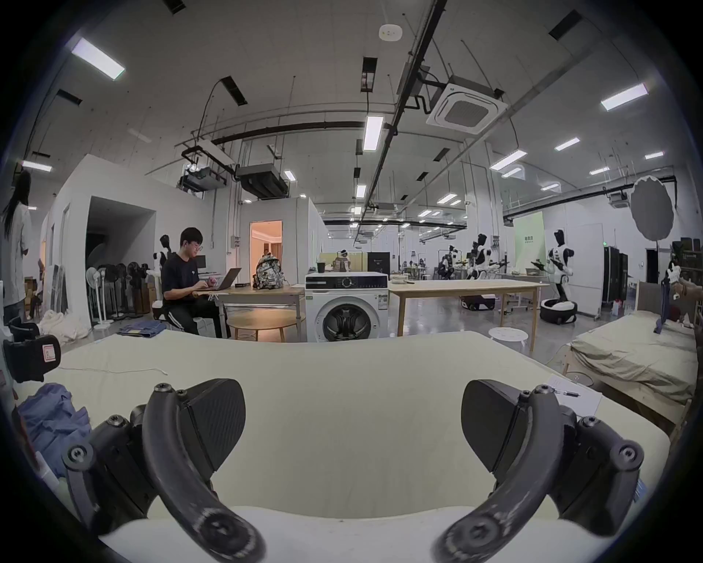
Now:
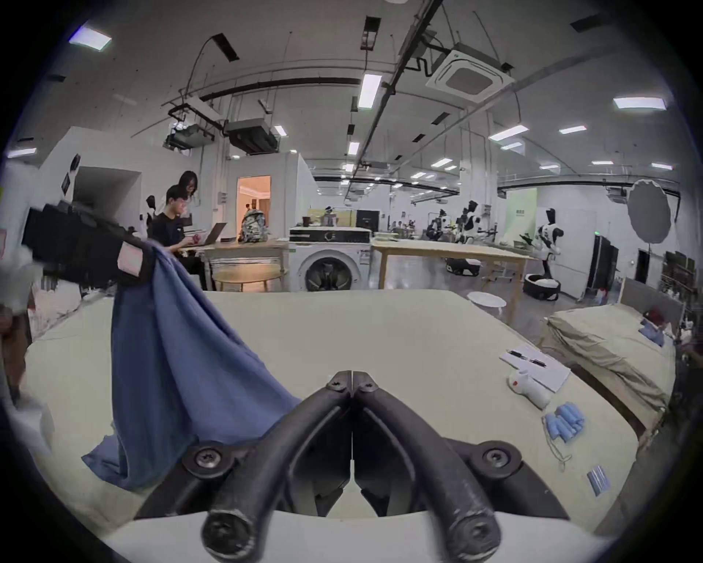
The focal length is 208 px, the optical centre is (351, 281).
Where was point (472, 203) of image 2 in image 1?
[482, 237]
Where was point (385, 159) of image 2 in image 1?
[391, 200]
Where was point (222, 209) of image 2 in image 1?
[235, 253]
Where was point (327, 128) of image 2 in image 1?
[334, 173]
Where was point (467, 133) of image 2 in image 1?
[468, 166]
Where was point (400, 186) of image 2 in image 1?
[408, 225]
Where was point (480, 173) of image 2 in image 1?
[485, 204]
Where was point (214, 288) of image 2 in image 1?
[229, 335]
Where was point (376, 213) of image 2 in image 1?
[386, 255]
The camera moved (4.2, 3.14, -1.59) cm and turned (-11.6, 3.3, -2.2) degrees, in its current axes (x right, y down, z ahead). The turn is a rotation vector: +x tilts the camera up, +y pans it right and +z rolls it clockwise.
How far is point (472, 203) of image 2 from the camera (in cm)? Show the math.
Same point in image 1: (482, 237)
Lens distortion: too large to triangulate
Depth ≈ 361.2 cm
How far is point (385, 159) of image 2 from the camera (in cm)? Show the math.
Same point in image 1: (391, 200)
Lens distortion: too large to triangulate
Depth ≈ 785.4 cm
